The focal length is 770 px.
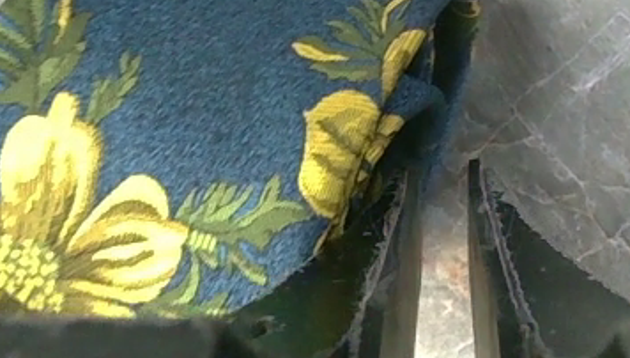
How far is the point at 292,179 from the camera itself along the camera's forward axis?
103 mm

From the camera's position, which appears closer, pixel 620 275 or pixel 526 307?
pixel 526 307

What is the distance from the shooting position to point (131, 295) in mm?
111

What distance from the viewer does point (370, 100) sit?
0.10 metres

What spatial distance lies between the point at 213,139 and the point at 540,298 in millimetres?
48

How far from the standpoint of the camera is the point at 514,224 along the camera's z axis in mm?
109

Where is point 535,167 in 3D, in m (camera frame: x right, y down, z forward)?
(0.047, -0.002, 0.157)

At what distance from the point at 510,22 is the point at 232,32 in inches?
2.71

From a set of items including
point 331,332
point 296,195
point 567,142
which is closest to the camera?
point 331,332

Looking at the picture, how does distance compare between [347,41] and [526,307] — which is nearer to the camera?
[526,307]

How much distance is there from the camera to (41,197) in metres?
0.11

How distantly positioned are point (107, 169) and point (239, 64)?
2.2 centimetres

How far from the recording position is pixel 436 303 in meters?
0.17

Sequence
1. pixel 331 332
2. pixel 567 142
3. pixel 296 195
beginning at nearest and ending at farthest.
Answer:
1. pixel 331 332
2. pixel 296 195
3. pixel 567 142

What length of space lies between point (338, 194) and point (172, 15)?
36 millimetres

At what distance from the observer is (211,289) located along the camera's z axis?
0.11 meters

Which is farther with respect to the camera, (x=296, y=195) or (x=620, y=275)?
(x=620, y=275)

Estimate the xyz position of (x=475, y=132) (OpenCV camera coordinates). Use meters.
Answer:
(0.035, -0.010, 0.162)

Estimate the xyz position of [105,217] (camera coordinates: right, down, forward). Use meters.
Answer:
(-0.027, 0.005, 0.110)

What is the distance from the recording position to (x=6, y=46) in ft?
0.37

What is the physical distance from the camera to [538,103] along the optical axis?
0.506 feet
